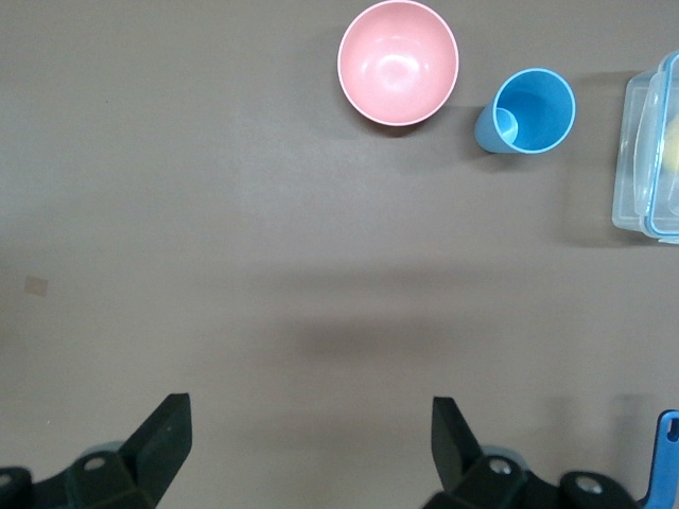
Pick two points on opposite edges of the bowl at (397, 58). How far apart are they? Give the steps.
Real size: about 13.4 cm
Edge pixels: (337, 63), (457, 63)
Size in pixels = 457 - 337 = 120 px
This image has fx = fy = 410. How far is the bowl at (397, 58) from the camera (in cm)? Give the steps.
Depth = focal length * real size / size in pixels = 410 * 13.4 / 120 = 45.8 cm
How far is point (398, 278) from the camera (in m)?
0.540
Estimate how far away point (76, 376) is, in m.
0.560
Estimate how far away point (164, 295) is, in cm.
54.5
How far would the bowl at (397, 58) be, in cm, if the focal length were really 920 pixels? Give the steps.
Depth = focal length * real size / size in pixels = 920 * 13.4 / 120 = 102.7 cm
